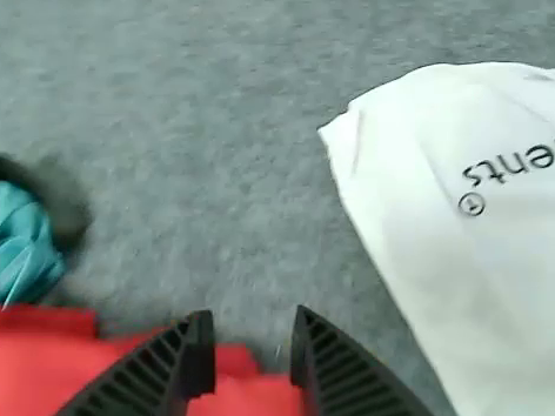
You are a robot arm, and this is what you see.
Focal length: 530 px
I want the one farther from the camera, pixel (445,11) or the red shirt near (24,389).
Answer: pixel (445,11)
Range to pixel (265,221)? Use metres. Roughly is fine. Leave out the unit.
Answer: 0.26
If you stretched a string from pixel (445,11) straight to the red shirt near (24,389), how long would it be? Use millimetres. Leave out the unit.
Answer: 261
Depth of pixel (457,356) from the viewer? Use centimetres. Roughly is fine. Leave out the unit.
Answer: 24
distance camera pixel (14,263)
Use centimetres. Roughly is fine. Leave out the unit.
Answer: 25
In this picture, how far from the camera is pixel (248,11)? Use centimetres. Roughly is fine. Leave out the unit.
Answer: 29
